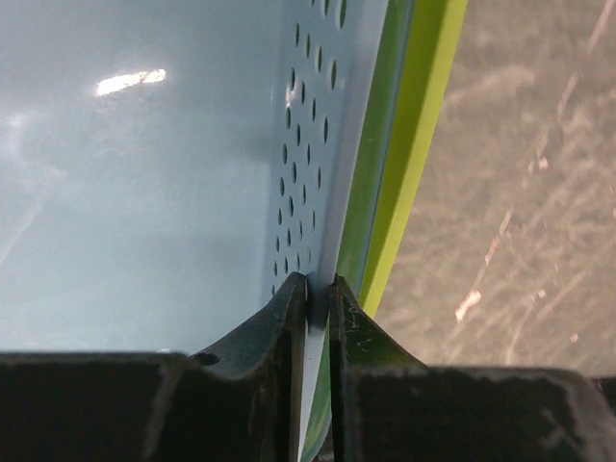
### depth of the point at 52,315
0.257 m.

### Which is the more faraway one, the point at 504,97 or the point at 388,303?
The point at 388,303.

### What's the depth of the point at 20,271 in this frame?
0.239 m.

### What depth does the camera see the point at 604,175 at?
0.316 m.

